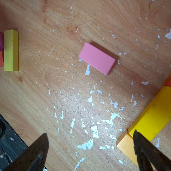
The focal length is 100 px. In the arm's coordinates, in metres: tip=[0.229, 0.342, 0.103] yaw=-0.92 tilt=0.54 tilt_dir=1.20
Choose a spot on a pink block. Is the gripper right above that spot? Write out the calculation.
Pink block: at (97, 58)
Spot straight below the gripper: (105, 112)
Error right in the picture ~ -0.012 m
Error up in the picture ~ 0.090 m
Picture right, in the arm's axes = (cos(yaw), sin(yaw)) = (cos(-0.92), sin(-0.92)) = (0.606, -0.796)
Picture up, in the arm's axes = (-sin(yaw), cos(yaw)) = (0.796, 0.606)
Move = error right * picture right + error up * picture up = -0.012 * (0.606, -0.796) + 0.090 * (0.796, 0.606) = (0.064, 0.064) m
Goal = tip + move = (0.229, 0.342) + (0.064, 0.064) = (0.293, 0.406) m
Length of the move = sqrt(0.064**2 + 0.064**2) = 0.091 m
Lined up (within 0.02 m)? 0.091 >= 0.02, so no
